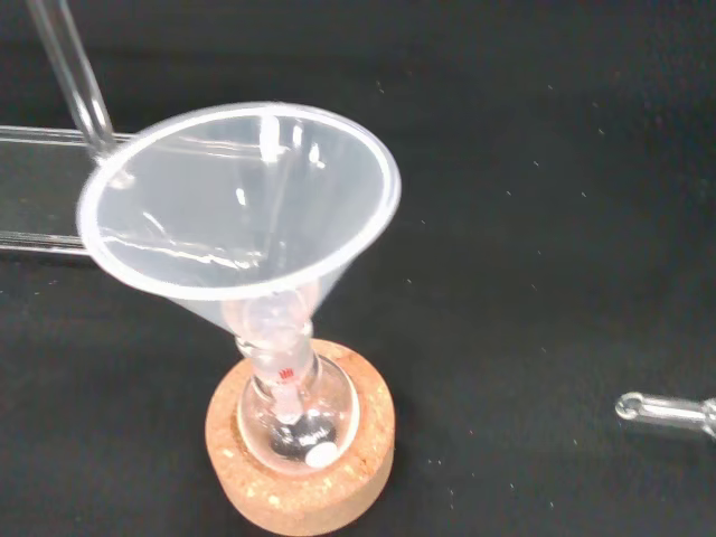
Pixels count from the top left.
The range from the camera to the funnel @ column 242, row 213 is 0.24 m.
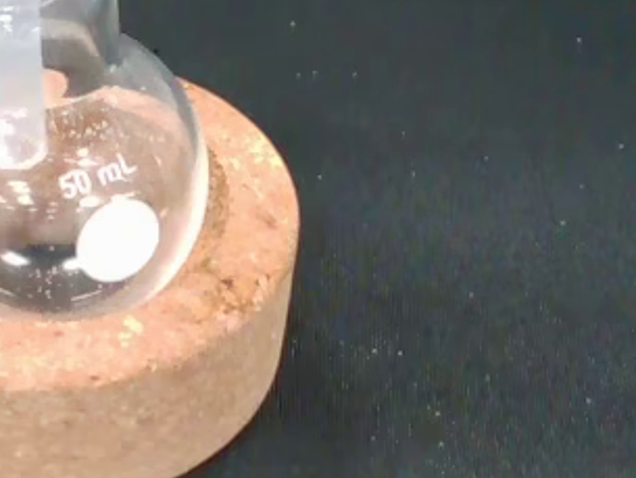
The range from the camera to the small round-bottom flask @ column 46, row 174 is 0.18 m.
